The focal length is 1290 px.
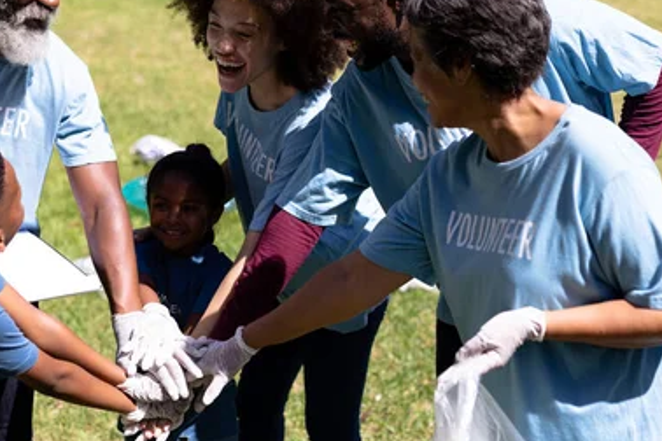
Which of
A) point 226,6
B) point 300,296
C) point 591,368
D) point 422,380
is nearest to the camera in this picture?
point 591,368

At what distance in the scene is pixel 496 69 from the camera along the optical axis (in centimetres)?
249

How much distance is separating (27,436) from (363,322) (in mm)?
1078

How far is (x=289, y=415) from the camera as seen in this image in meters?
5.44

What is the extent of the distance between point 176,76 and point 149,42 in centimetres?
163

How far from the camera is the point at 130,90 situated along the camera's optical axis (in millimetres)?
11274

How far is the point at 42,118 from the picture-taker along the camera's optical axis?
359 centimetres

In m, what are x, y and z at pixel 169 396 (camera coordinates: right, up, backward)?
(-0.44, -0.48, -3.49)

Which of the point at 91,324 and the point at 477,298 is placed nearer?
the point at 477,298

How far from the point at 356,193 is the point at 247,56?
0.51 m

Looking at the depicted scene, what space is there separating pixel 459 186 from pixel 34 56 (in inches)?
53.3

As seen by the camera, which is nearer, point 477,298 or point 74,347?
point 477,298

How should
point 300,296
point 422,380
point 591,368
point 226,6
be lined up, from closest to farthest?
point 591,368 → point 300,296 → point 226,6 → point 422,380

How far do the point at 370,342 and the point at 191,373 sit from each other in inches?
24.0

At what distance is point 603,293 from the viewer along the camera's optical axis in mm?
2554

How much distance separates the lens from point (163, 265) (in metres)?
3.92

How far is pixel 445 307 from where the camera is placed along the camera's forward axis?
11.7 feet

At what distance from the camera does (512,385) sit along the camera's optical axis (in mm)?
2651

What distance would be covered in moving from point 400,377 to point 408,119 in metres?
2.61

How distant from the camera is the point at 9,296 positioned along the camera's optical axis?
300 centimetres

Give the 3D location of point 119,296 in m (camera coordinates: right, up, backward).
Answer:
(-0.60, -0.22, -3.65)

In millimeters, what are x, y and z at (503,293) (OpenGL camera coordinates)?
(348, -146, -2617)

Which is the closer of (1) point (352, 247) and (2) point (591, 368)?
(2) point (591, 368)
